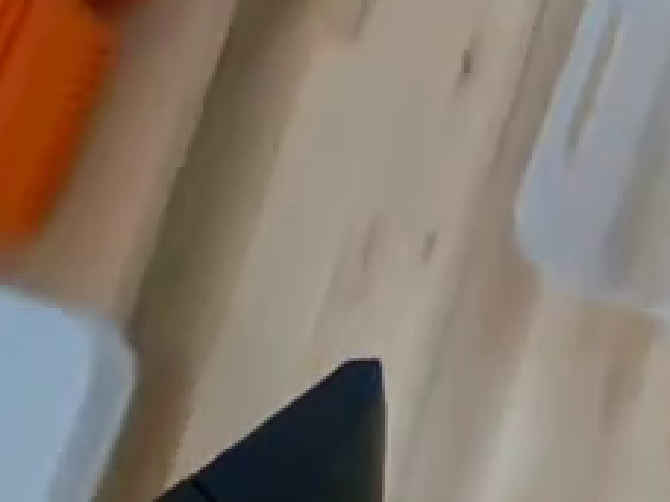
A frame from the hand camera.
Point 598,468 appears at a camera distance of 13 in.
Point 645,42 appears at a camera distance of 14 in.
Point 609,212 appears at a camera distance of 14 in.
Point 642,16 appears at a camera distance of 14 in.
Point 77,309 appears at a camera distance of 15 in.
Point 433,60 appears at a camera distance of 16 in.
